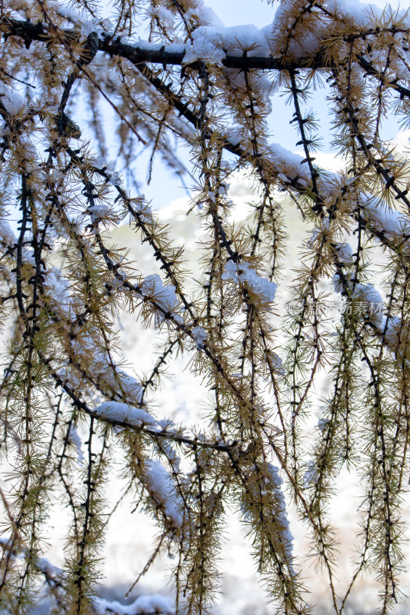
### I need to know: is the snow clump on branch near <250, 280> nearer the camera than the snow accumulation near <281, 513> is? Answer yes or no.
Yes.

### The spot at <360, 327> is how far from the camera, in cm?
92.9 cm.

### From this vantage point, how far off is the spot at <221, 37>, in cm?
98.2 cm.

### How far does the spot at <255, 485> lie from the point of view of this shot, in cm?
81.5 cm.

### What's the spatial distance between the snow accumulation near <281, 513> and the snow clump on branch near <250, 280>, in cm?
36.3 cm.

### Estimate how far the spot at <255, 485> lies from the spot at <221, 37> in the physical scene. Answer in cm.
66.3 cm.

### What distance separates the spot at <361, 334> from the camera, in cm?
93.5 cm.

